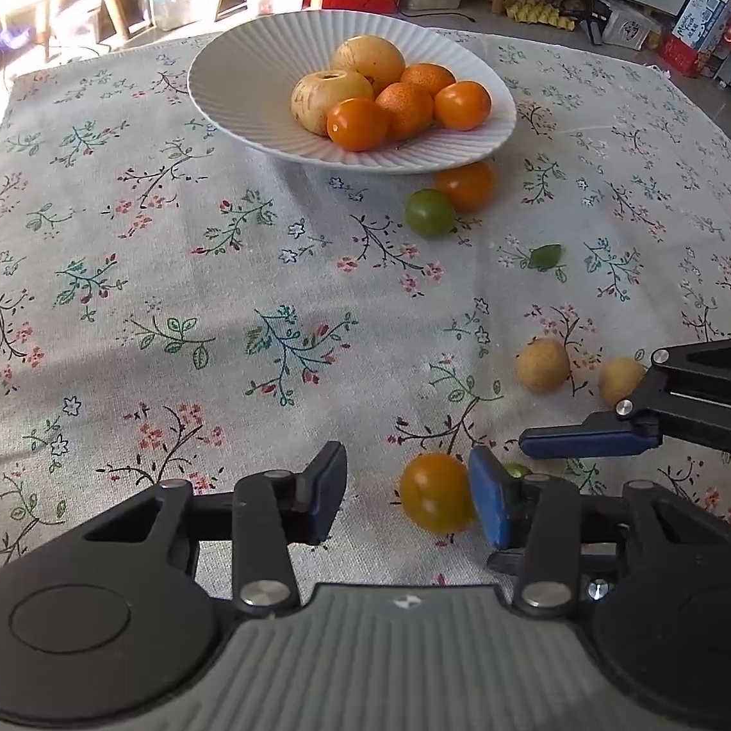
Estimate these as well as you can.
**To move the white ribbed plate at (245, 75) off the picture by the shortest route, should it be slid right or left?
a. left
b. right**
a. left

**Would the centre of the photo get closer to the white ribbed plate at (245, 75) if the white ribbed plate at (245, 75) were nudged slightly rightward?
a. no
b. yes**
b. yes

